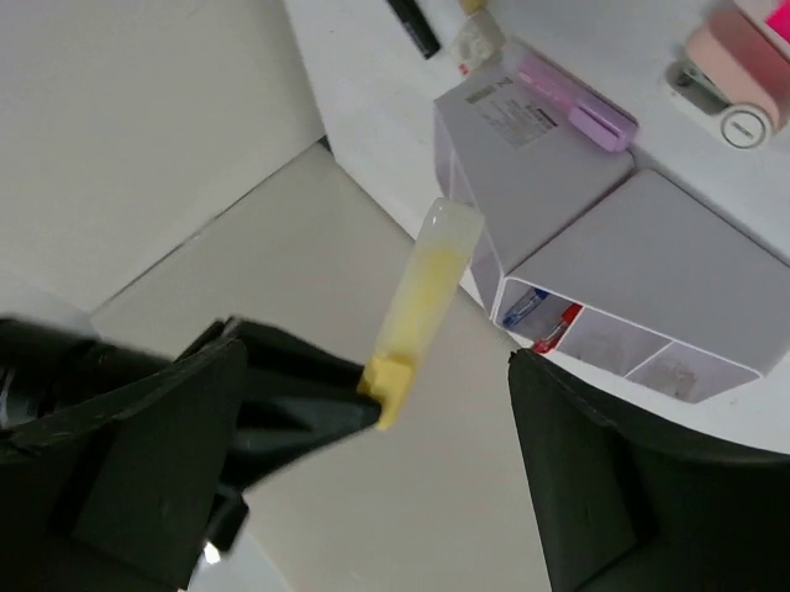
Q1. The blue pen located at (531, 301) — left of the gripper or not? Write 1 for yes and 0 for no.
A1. 0

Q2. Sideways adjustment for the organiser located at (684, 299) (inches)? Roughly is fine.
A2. right by 7 in

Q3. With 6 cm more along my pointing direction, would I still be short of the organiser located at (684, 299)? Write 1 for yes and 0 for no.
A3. 1

